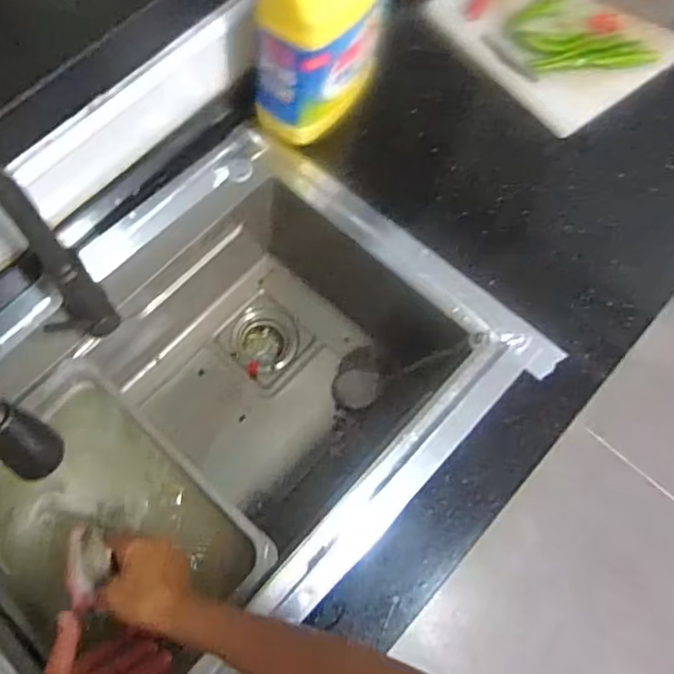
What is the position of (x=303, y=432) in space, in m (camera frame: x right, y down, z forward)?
(-0.057, 0.145, 0.895)

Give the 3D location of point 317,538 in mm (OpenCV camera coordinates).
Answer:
(-26, 223, 653)

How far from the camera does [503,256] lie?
80.4 centimetres

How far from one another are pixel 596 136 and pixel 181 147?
1.923ft

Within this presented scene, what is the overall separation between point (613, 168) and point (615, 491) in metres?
0.985

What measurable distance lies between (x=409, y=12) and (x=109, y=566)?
2.931ft

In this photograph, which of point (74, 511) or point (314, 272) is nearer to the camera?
point (74, 511)

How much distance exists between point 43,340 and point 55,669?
376 mm

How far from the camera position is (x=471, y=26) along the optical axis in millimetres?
904

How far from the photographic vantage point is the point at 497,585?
1.508 metres

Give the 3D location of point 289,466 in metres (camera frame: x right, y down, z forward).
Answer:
(-0.077, 0.193, 0.875)

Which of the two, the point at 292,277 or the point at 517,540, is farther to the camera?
the point at 517,540

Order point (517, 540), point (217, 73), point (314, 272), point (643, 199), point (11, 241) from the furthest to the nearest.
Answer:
point (517, 540)
point (314, 272)
point (643, 199)
point (217, 73)
point (11, 241)

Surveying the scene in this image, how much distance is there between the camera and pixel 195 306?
3.103ft

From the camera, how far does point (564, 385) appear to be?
29.18 inches

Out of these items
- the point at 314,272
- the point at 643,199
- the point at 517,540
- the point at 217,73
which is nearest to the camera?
the point at 217,73

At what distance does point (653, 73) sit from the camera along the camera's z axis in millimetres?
921

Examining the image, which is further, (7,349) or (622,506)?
(622,506)

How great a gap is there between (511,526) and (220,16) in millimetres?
1336

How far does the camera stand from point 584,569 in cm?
155.2

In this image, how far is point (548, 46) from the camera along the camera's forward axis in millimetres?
899

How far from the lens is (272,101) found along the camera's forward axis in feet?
2.412

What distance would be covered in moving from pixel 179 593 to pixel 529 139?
28.64 inches
